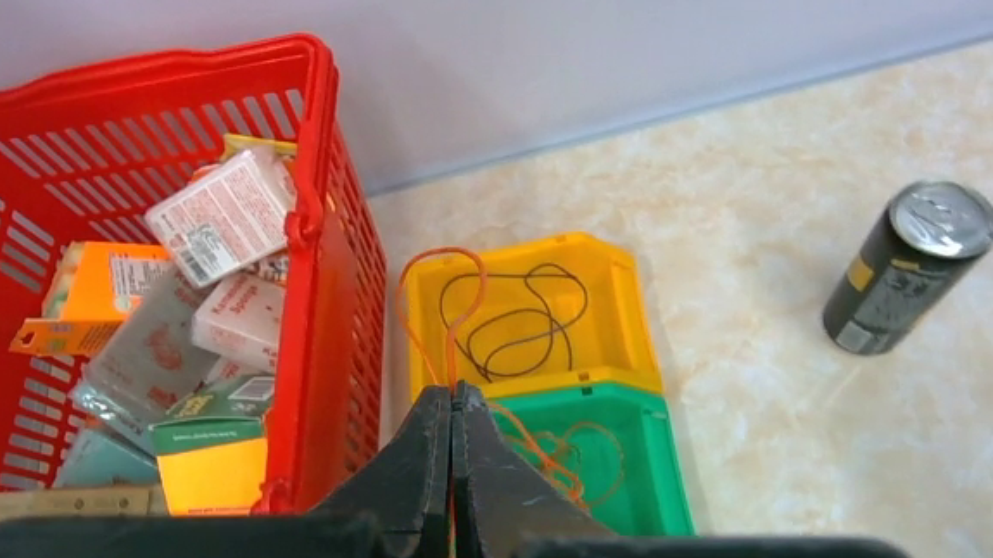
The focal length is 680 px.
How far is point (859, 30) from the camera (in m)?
0.58
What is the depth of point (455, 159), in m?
0.66
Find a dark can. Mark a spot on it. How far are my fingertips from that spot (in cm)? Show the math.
Where the fingertips would meet: pixel (453, 402), depth ≈ 14.9 cm
Dark can: pixel (933, 232), depth ≈ 38.2 cm
Forward = object depth - fingertip depth = 38.2 - 14.9 = 23.3 cm
Right of the fingertips ≈ 27.6 cm
Down from the fingertips ≈ -6.7 cm
Straight-line distance = √(forward² + right² + down²) = √(23.3² + 27.6² + (-6.7)²) = 36.7 cm
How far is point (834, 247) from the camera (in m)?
0.54
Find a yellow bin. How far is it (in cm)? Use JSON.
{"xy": [556, 323], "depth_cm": 56.1}
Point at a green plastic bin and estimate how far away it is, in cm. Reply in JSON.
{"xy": [650, 505], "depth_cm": 46.1}
